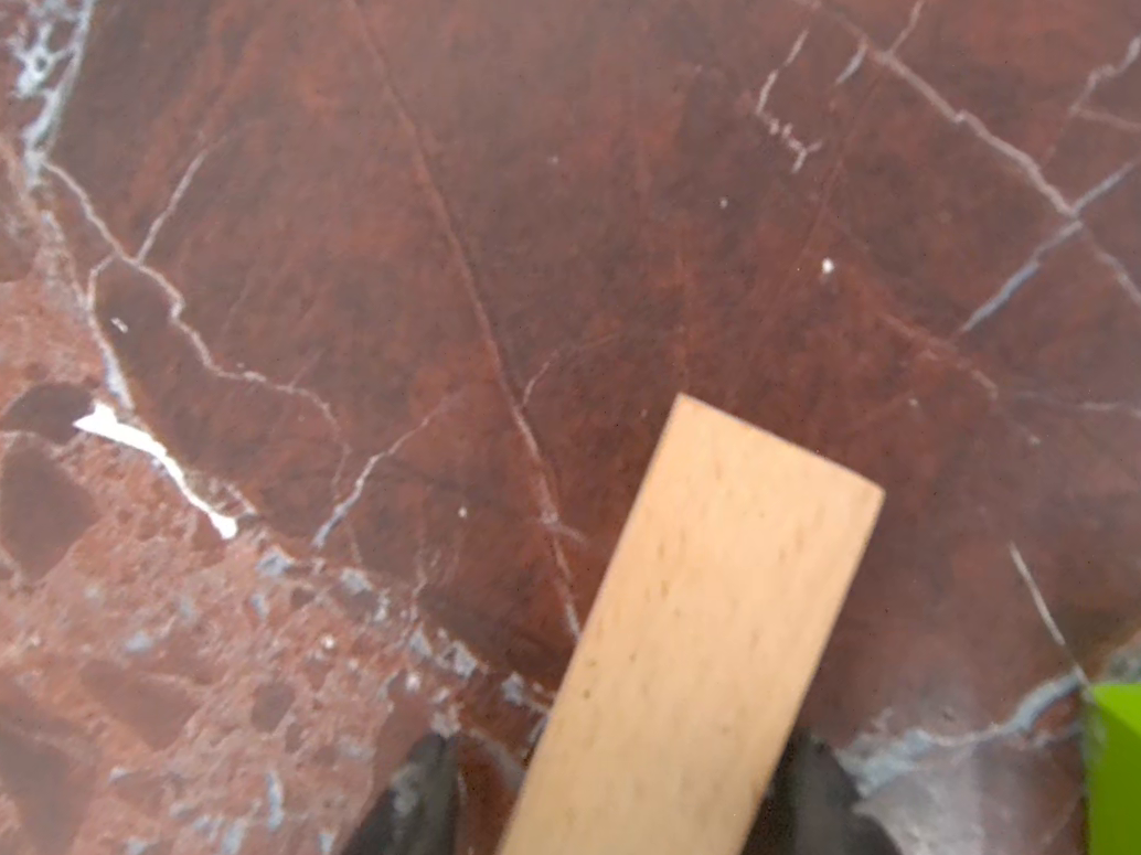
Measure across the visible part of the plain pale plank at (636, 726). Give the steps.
Physical span ~ 2.5 cm
Endpoints: (558, 695), (768, 779)
Span in the image = sqrt((768 - 558)**2 + (779 - 695)**2) = 226 px
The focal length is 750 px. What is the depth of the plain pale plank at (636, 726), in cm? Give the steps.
Distance from the camera = focal length * physical span / span in the image = 750 * 2.5 / 226 = 8.3 cm
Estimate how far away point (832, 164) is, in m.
0.099
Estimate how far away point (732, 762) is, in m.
0.083
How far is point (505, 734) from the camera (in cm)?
10.0
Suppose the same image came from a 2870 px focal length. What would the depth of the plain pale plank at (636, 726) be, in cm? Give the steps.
Distance from the camera = focal length * physical span / span in the image = 2870 * 2.5 / 226 = 31.7 cm
